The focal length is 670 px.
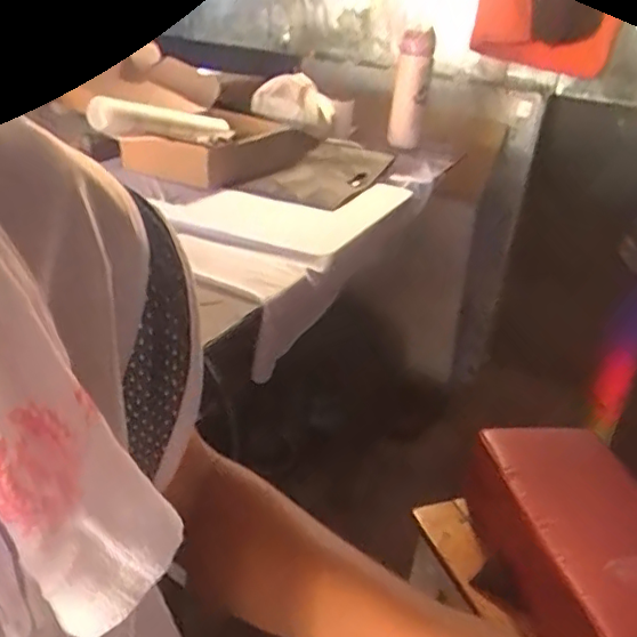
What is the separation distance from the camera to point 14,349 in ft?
0.69

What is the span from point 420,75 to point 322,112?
26.3 centimetres

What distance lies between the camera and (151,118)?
3.996 ft

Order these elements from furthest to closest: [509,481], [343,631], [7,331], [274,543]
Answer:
[509,481], [274,543], [343,631], [7,331]

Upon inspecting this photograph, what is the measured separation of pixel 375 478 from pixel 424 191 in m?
1.18

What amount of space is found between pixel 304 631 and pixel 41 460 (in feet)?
0.72

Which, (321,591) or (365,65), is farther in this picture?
(365,65)

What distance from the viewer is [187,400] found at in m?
0.34

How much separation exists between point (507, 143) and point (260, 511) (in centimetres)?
167.1

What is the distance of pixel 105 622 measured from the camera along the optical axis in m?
0.23

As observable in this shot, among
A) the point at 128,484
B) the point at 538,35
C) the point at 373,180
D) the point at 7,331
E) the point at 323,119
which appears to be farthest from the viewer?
the point at 538,35

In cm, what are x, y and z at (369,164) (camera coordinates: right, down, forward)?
(9.8, -29.5, 129.0)

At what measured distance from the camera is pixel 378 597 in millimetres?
338

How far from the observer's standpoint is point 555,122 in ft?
6.80

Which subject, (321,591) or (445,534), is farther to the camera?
(445,534)

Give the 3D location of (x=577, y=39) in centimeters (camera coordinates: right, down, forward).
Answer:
(66.4, -71.7, 172.2)

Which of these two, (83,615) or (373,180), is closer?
(83,615)

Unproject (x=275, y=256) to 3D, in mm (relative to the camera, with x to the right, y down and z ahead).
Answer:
(-59, -86, 922)

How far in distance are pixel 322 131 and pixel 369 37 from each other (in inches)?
33.41

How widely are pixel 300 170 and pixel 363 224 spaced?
19.7 cm

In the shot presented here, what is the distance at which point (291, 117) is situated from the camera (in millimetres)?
1394

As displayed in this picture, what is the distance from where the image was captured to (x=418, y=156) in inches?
59.85

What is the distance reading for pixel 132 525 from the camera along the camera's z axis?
23.3cm
